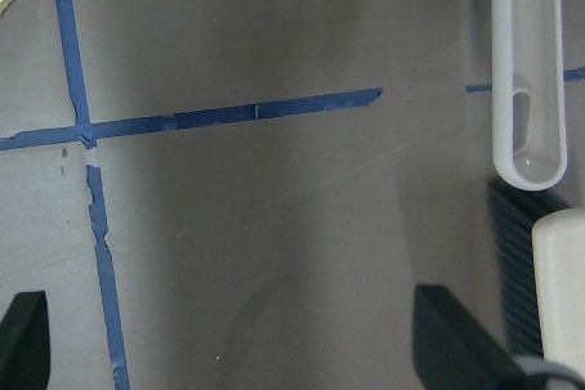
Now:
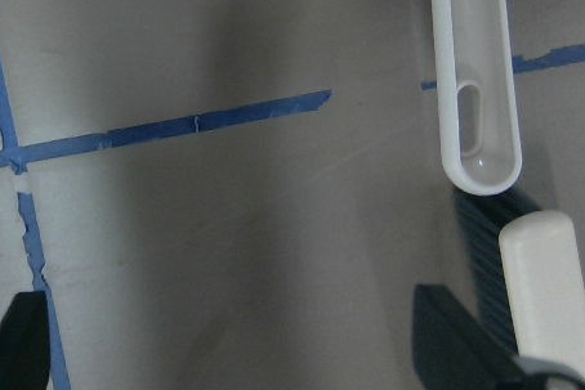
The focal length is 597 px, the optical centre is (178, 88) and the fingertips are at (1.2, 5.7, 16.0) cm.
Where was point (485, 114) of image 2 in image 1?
[534, 119]
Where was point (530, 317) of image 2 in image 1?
[555, 307]
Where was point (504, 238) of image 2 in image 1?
[536, 231]
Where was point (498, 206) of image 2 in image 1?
[531, 203]
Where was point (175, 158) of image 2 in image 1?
[234, 143]
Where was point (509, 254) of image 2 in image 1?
[540, 245]
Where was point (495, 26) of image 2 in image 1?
[549, 40]
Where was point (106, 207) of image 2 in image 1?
[167, 184]
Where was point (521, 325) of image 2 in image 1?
[546, 313]
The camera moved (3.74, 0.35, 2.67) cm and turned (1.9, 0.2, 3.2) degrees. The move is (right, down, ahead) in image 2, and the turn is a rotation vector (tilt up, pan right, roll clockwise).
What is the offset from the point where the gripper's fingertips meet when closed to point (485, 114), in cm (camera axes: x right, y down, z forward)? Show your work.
Same point in image 1: (534, 119)
Lens distortion: small
With the camera's turn undone = (534, 119) rotated by (-1.9, -0.2, -3.2) degrees = (534, 119)
Shift in x = 534 − 485 = 49 px
Pixels from centre = 534 − 178 = 356 px
Depth = (focal length × move right − pixels from centre × move ahead) / shift = (597 × 3.74 − 356 × 2.67) / 49 = (2232.78 − 950.52) / 49 = 1282.26 / 49 = 26.2 cm
Right of the camera = (x − centre x) × depth / focal length = (485 − 178) × 26.2 / 597 = 13.5 cm
Down from the camera = (y − centre y) × depth / focal length = (114 − 88) × 26.2 / 597 = 1.1 cm
Offset = (right, down, depth) − fingertips = (13.5, 1.1, 26.2) − (1.2, 5.7, 16.0) = (12.3, -4.6, 10.2) cm
If I closed now, would that point be between the fingertips? no
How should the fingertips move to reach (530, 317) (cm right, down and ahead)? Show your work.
Same point in image 1: (555, 307)
Lens distortion: small
With the camera's turn undone = (555, 307) rotated by (-1.9, -0.2, -3.2) degrees = (569, 308)
Shift in x = 569 − 530 = 39 px
Pixels from centre = 569 − 178 = 391 px
Depth = (focal length × move right − pixels from centre × move ahead) / shift = (597 × 3.74 − 391 × 2.67) / 39 = (2232.78 − 1043.97) / 39 = 1188.81 / 39 = 30.5 cm
Right of the camera = (x − centre x) × depth / focal length = (530 − 178) × 30.5 / 597 = 18.0 cm
Down from the camera = (y − centre y) × depth / focal length = (317 − 88) × 30.5 / 597 = 11.7 cm
Offset = (right, down, depth) − fingertips = (18.0, 11.7, 30.5) − (1.2, 5.7, 16.0) = (16.8, 6.0, 14.5) cm
If I closed now, would that point be between the fingertips? no
